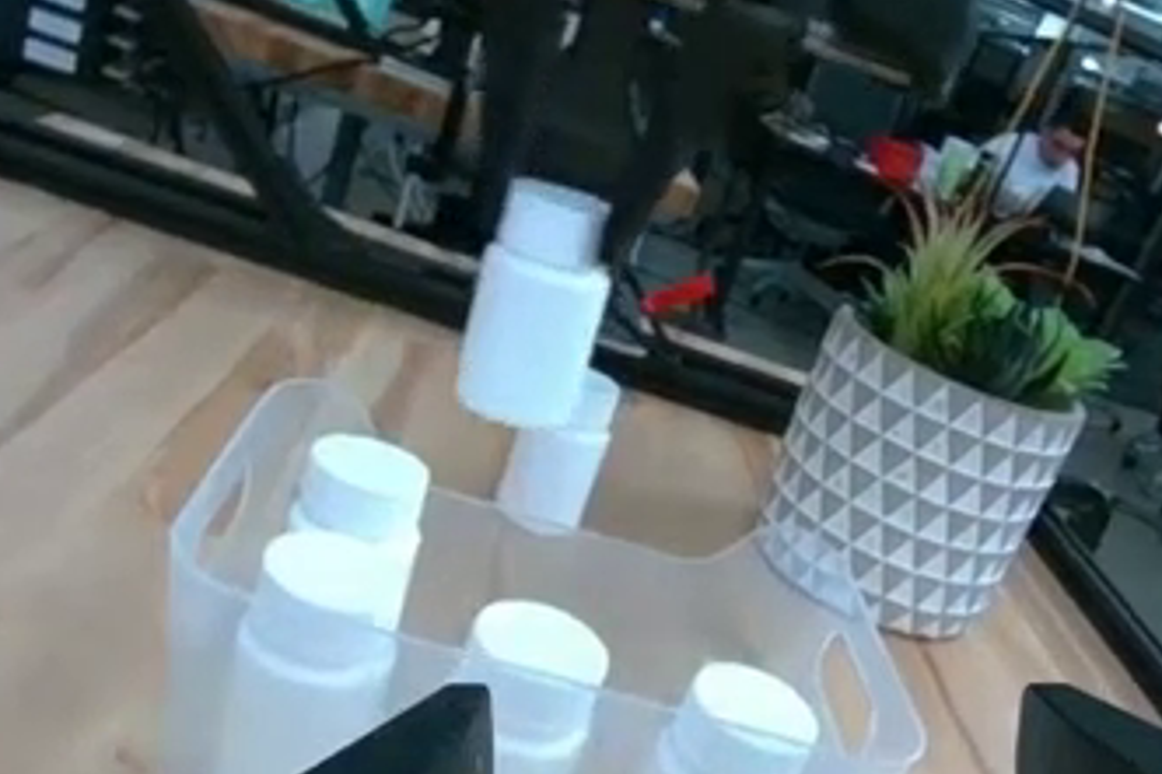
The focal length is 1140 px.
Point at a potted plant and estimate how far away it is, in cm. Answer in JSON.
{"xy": [943, 415], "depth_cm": 50.8}
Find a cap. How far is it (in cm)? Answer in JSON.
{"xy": [358, 499], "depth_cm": 28.0}
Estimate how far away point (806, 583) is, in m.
0.41
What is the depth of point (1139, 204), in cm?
430.7
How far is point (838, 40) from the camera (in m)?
0.30
